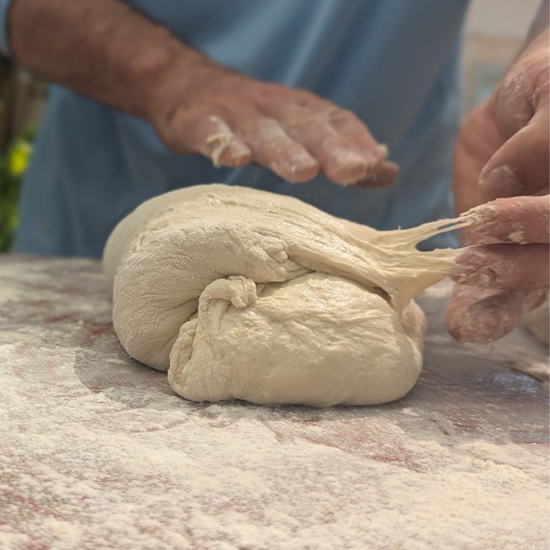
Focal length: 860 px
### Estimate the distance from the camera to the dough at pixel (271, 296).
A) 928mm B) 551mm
B) 551mm

